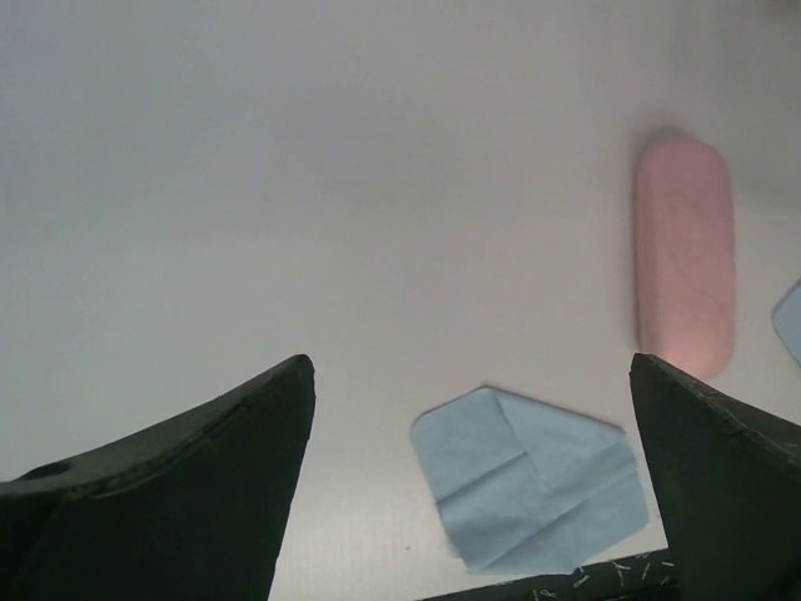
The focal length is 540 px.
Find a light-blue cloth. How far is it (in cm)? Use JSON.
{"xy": [528, 466], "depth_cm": 33.6}
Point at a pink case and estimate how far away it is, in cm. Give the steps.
Location: (683, 197)
Edge pixels: (636, 259), (734, 257)
Apparent span = √((734 − 636)² + (259 − 257)²) = 98 px
Real span ≈ 6.4 cm
Distance from the camera = focal length × real span ÷ apparent span = 540 × 6.4 ÷ 98 = 35.3 cm
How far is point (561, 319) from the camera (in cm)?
34.7
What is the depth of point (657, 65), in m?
0.38
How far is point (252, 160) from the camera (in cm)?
28.5
